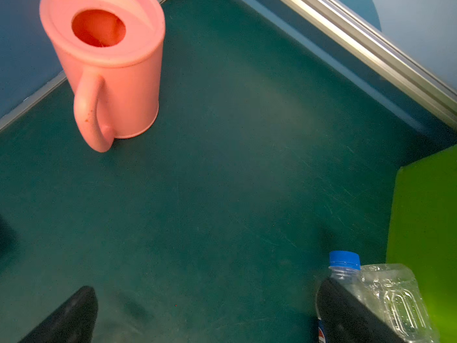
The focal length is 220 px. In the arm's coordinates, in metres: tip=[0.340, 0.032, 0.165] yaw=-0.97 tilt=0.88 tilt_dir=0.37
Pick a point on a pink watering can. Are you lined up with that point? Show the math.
Pink watering can: at (104, 64)
Where the gripper would land if lowered vertically: (163, 271)
Offset right in the image: about -0.065 m
Offset up in the image: about 0.138 m
Image right, in the arm's axes = (cos(yaw), sin(yaw)) = (cos(-0.97), sin(-0.97)) = (0.565, -0.825)
Image up, in the arm's axes = (-sin(yaw), cos(yaw)) = (0.825, 0.565)
Move = offset right * image right + offset up * image up = -0.065 * (0.565, -0.825) + 0.138 * (0.825, 0.565) = (0.077, 0.132) m
Target = tip + move = (0.340, 0.032) + (0.077, 0.132) = (0.417, 0.164) m
Length of the move = sqrt(0.077^2 + 0.132^2) = 0.153 m
Lined up (within 0.02 m)? 0.153 >= 0.02, so no
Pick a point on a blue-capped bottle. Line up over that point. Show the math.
Blue-capped bottle: at (345, 261)
Where the gripper would land if lowered vertically: (163, 271)
Offset right in the image: about 0.195 m
Offset up in the image: about 0.007 m
Image right, in the arm's axes = (cos(yaw), sin(yaw)) = (cos(-0.97), sin(-0.97)) = (0.565, -0.825)
Image up, in the arm's axes = (-sin(yaw), cos(yaw)) = (0.825, 0.565)
Move = offset right * image right + offset up * image up = 0.195 * (0.565, -0.825) + 0.007 * (0.825, 0.565) = (0.116, -0.157) m
Target = tip + move = (0.340, 0.032) + (0.116, -0.157) = (0.456, -0.125) m
Length of the move = sqrt(0.116^2 + (-0.157)^2) = 0.195 m
Lined up before moving (within 0.02 m)? 0.195 >= 0.02, so no
